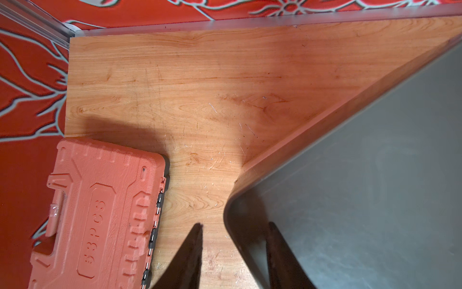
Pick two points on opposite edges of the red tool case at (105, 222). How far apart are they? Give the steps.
Physical size ≈ 19.8 cm
Edge pixels: (49, 212), (156, 231)
Size in pixels = √((156 - 49)² + (231 - 212)²) = 109 px
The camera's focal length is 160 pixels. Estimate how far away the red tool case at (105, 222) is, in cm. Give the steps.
Depth = focal length × physical size / size in pixels = 160 × 19.8 / 109 = 29.1 cm
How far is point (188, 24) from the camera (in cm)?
33.9
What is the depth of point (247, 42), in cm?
31.5
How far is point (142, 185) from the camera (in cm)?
26.2
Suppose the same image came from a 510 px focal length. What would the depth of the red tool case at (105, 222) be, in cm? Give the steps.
Depth = focal length × physical size / size in pixels = 510 × 19.8 / 109 = 92.6 cm
